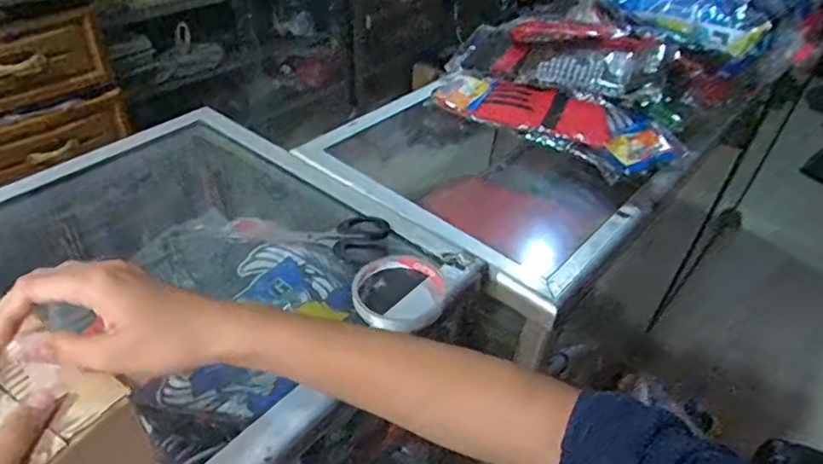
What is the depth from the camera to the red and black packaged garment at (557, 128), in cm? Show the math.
Opposite edges: (450, 76), (660, 167)
Physical size parallel to the image plane ≈ 29.7 cm
Size in pixels = √((660 - 450)² + (167 - 76)²) = 229 px
Focal length ≈ 600 px
Distance from the camera = focal length × physical size / size in pixels = 600 × 29.7 / 229 = 77.8 cm
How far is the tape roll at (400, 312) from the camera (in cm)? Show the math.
Opposite edges: (351, 294), (447, 294)
Physical size parallel to the image plane ≈ 8.5 cm
Size in pixels = 447 - 351 = 96 px
Distance from the camera = focal length × physical size / size in pixels = 600 × 8.5 / 96 = 53.1 cm
